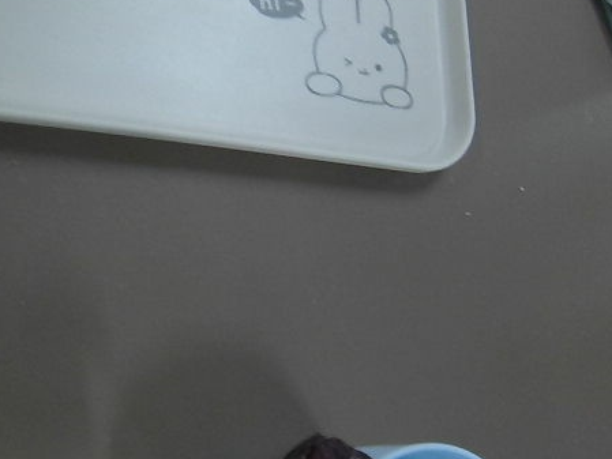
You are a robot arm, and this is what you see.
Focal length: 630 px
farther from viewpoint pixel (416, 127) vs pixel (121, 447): pixel (416, 127)
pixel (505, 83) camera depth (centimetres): 36.4
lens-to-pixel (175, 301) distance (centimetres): 25.0
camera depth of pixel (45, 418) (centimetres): 21.8
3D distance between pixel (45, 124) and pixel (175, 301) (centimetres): 8.4
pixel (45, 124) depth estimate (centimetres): 23.9
